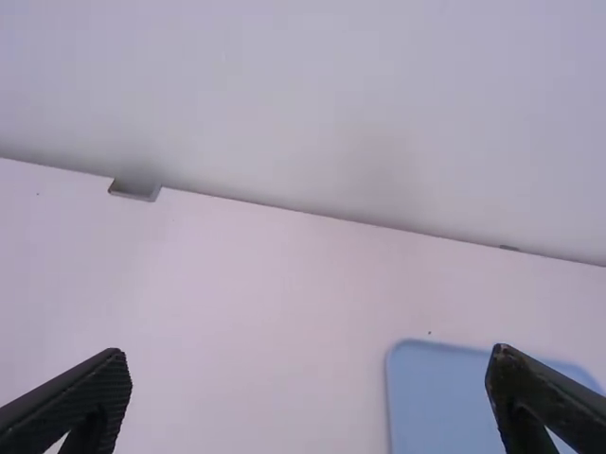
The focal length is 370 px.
1. Which sits closer to the camera, pixel (x=133, y=212) or pixel (x=182, y=58), in this frame?
pixel (x=182, y=58)
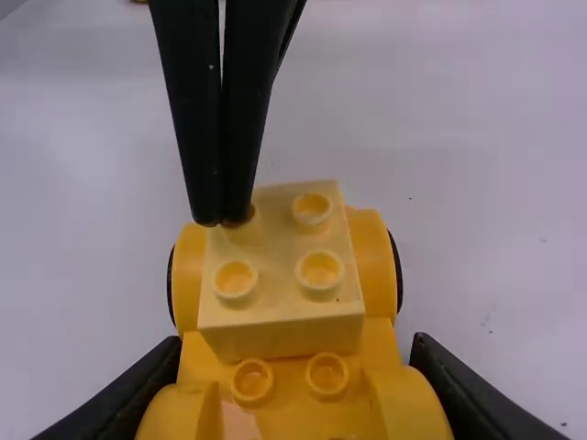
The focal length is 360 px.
2. Which sits closer to the camera, pixel (x=233, y=154) or pixel (x=548, y=416), in this frame?
pixel (x=233, y=154)
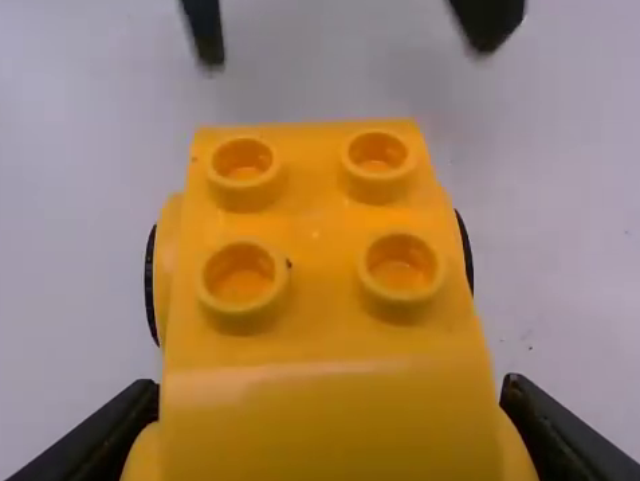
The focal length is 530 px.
3. Which sits closer to the camera, pixel (x=183, y=120) or pixel (x=58, y=383), in this frame?
pixel (x=58, y=383)
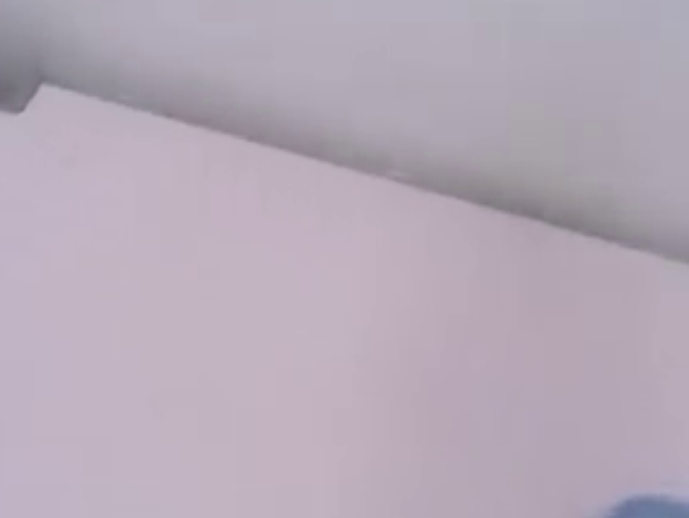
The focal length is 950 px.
4. Which sits closer to the camera, pixel (x=608, y=444) or pixel (x=536, y=278), in this frame?
pixel (x=608, y=444)
